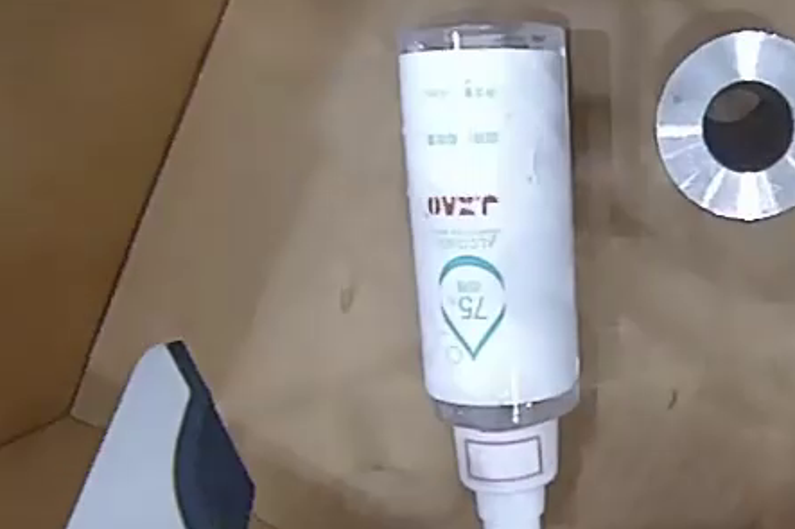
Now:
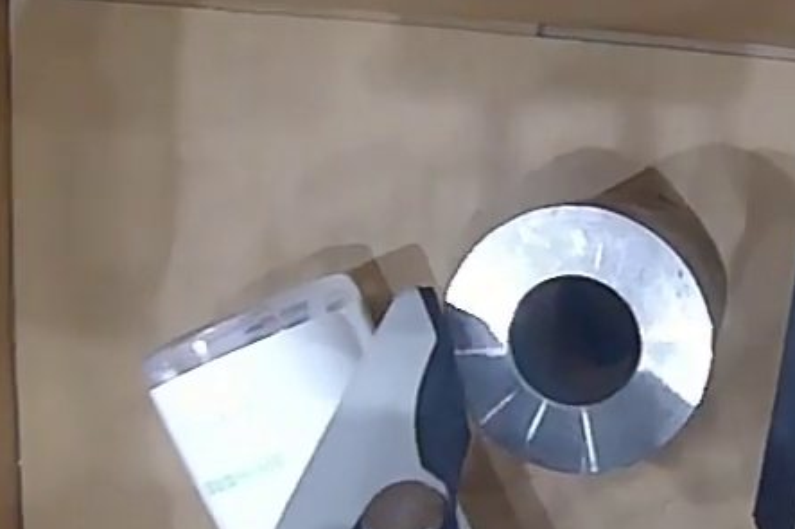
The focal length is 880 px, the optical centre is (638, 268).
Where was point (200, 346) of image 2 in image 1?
[454, 35]
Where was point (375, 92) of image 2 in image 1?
out of view
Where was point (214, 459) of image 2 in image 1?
[441, 118]
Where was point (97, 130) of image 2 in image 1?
out of view
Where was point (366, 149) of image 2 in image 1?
out of view
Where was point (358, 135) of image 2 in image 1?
out of view
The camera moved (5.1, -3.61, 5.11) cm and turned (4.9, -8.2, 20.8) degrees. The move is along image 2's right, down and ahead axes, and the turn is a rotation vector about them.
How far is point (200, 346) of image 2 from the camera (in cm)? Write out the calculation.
Same point in image 1: (454, 35)
Lens distortion: small
Without the rotation = (454, 35) rotated by (-4.9, 8.2, -20.8) degrees = (528, 172)
Shift in x = 528 - 200 = 328 px
Pixels from centre = 528 - 638 = -110 px
Depth = (focal length × move right - pixels from centre × move ahead) / shift = (880 × 5.1 - (-110) × 5.11) / 328 = (4488 - (-562.1)) / 328 = 5050.1 / 328 = 15.4 cm
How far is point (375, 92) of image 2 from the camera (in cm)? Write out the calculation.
Same point in image 1: out of view, so can't triangulate
Estimated depth ≈ 17.7 cm
